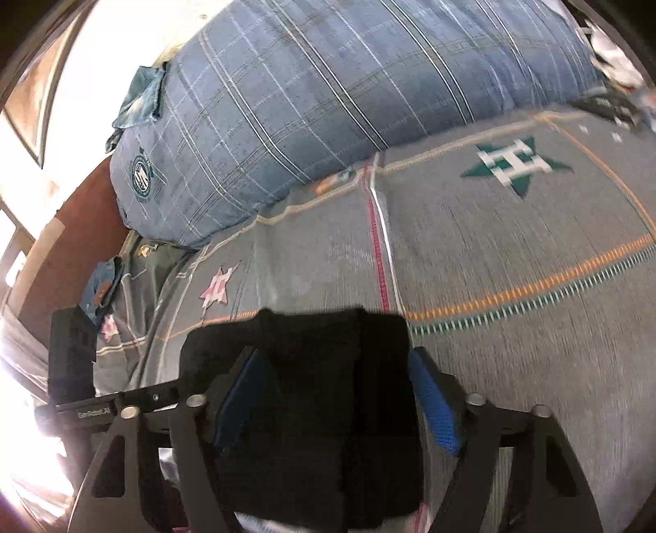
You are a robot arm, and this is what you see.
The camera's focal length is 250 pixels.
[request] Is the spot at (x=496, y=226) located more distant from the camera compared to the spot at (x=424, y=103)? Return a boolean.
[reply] false
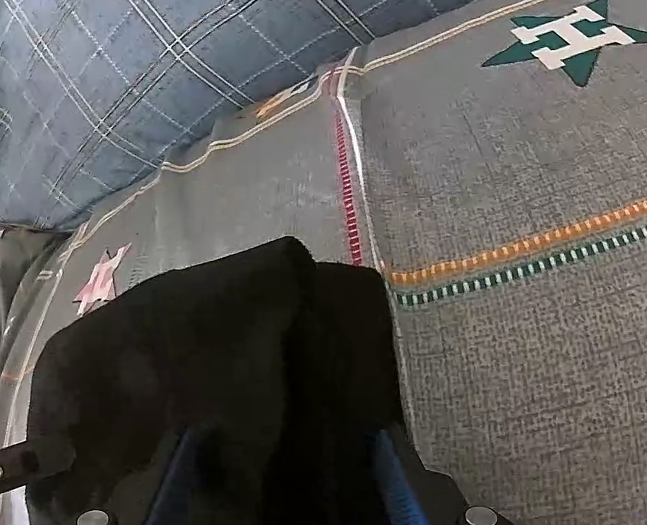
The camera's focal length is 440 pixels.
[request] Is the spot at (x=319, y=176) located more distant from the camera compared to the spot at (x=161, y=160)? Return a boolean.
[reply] false
